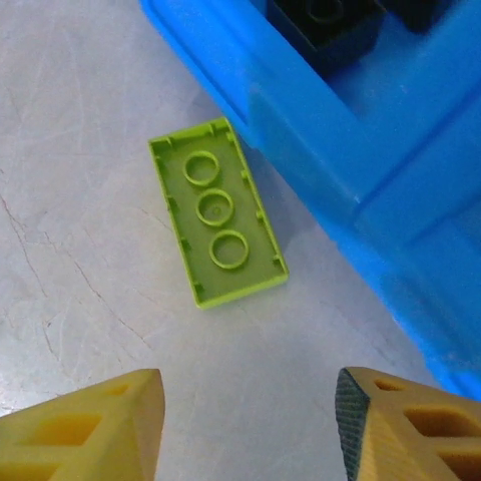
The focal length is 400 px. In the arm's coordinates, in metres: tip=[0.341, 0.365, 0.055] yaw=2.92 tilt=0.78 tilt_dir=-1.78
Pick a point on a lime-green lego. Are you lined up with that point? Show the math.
Lime-green lego: pixel (232, 258)
Where the gripper would land, going straight down: (252, 385)
Error right in the picture ≈ -0.006 m
Error up in the picture ≈ 0.042 m
Picture right, in the arm's axes = (cos(yaw), sin(yaw)) = (cos(2.92), sin(2.92)) = (-0.976, 0.220)
Picture up, in the arm's axes = (-sin(yaw), cos(yaw)) = (-0.220, -0.976)
Move = error right × picture right + error up × picture up = -0.006 × (-0.976, 0.220) + 0.042 × (-0.220, -0.976) = (-0.003, -0.042) m
Target = tip + move = (0.341, 0.365) + (-0.003, -0.042) = (0.338, 0.323) m
Length of the move = √((-0.003)² + (-0.042)²) = 0.042 m
Lined up (within 0.02 m)? 0.042 ≥ 0.02, so no
